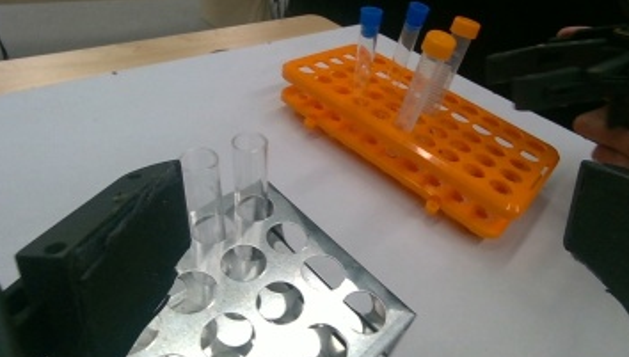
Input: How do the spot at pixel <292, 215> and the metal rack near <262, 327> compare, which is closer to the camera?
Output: metal rack near <262, 327>
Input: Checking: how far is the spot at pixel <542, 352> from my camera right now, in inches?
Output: 9.3
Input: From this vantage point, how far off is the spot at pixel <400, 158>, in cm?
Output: 32.8
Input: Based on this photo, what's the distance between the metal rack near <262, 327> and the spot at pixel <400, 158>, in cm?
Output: 21.9
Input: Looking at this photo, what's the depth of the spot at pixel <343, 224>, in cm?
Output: 29.1
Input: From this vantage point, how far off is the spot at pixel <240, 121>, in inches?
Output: 14.5
